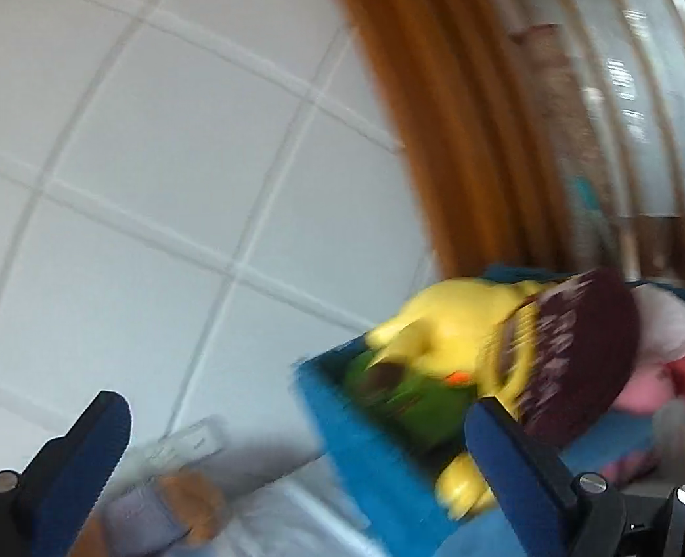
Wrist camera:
At what distance from the camera does the surface at (545, 225) appear in centimeters?
Answer: 103.1cm
what is distance of the surface at (483, 58) to the camera
In centimeters, please.
Answer: 87.9cm
Camera-to-surface at (633, 179) range in centimeters?
Answer: 122.7cm
Distance from the surface at (573, 171) to the surface at (448, 121) in centimeters?
Answer: 54.4cm
The surface at (448, 121) or the surface at (573, 171): which one is nearer the camera?
Answer: the surface at (448, 121)
Need depth of the surface at (259, 268) from the camera. In centimeters, please.
Answer: 81.8cm
